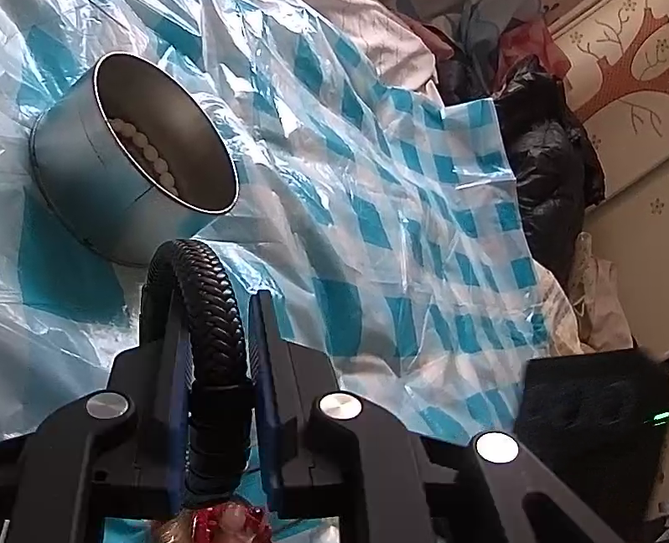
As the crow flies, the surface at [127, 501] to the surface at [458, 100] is 121 cm.
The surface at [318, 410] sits 8 cm from the camera.
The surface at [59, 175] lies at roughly 20 cm from the camera.
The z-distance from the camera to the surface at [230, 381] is 10 cm.
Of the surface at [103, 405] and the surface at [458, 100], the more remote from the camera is the surface at [458, 100].
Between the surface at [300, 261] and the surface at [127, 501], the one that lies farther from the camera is the surface at [300, 261].
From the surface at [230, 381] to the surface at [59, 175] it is 15 cm.
